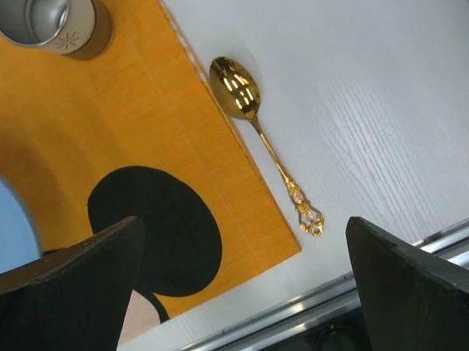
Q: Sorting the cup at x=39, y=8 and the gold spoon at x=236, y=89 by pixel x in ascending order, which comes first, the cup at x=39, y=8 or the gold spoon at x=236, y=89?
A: the cup
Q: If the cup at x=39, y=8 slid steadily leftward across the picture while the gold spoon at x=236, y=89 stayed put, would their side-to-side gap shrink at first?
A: no
